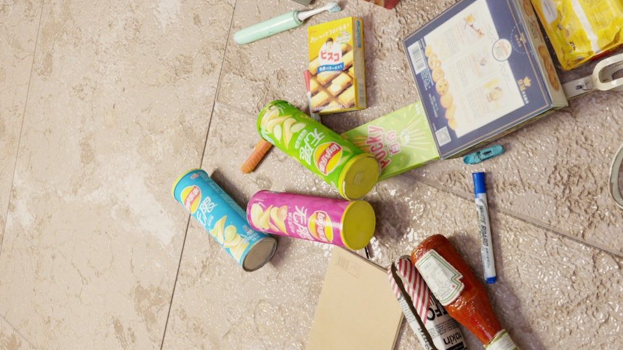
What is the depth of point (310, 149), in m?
0.830
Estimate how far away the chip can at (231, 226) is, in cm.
100.2
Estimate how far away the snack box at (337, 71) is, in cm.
90.0
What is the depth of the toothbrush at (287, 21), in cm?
96.5
